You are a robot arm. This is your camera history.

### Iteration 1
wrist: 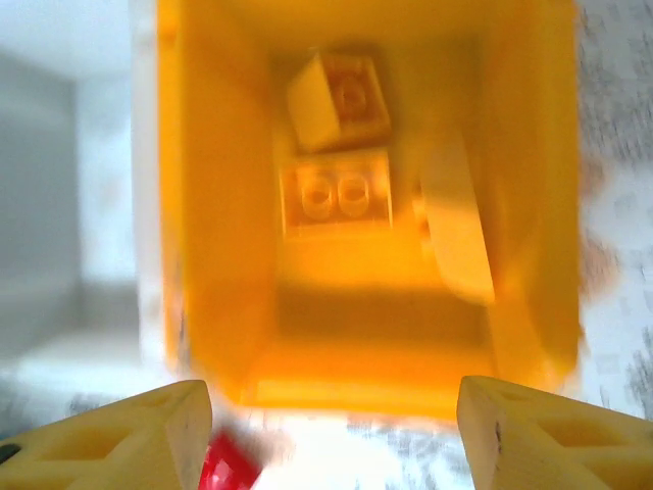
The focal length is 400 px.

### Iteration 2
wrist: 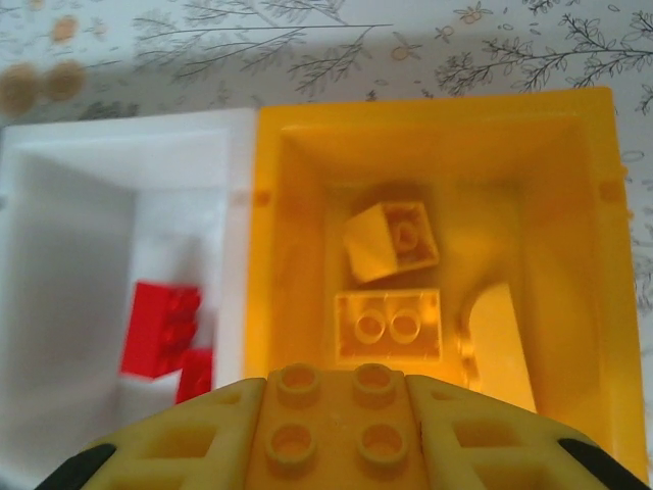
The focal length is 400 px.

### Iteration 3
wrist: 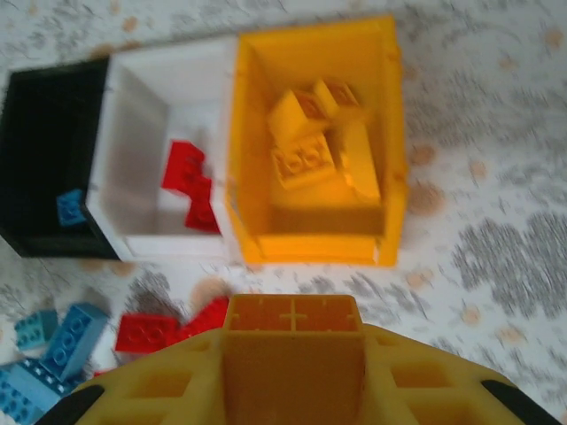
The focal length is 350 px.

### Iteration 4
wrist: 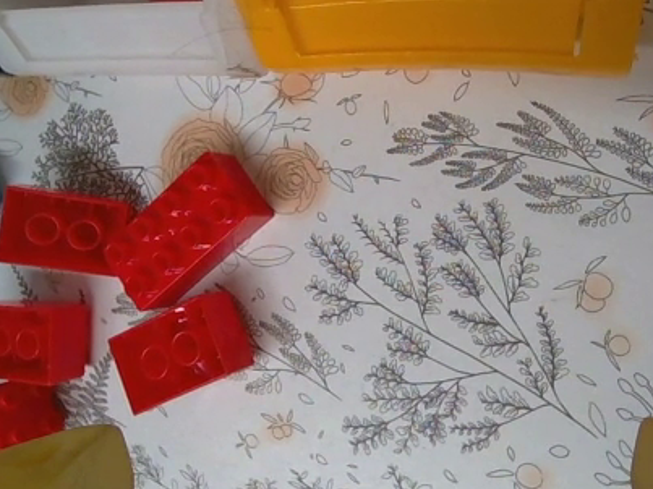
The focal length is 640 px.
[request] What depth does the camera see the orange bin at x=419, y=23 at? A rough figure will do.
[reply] about 19 centimeters
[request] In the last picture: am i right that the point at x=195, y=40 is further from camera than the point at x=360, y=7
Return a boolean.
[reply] true
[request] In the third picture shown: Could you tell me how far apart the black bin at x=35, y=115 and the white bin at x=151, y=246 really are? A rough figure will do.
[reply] about 20 centimeters
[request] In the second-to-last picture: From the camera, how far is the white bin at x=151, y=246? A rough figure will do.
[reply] about 30 centimeters
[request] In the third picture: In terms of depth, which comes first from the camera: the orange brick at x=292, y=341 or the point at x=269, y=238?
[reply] the orange brick at x=292, y=341
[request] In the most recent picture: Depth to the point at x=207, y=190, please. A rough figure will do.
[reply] about 24 centimeters
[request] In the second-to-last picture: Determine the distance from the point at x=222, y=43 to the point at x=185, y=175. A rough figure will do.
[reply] about 12 centimeters
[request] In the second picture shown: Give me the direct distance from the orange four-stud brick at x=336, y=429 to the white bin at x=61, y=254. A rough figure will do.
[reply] about 19 centimeters
